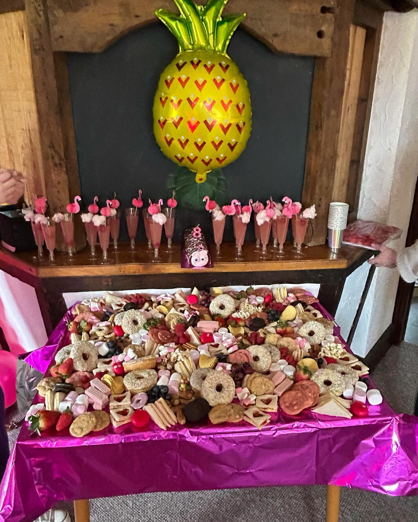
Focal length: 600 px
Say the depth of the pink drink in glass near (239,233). 94.0 in from the camera.
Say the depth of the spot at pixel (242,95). 85.0 in from the camera.
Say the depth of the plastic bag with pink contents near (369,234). 98.8 in from the camera.
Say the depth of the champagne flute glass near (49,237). 89.6 in from the camera.
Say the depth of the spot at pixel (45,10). 81.4 in from the camera.
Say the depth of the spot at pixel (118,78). 88.6 in from the camera.
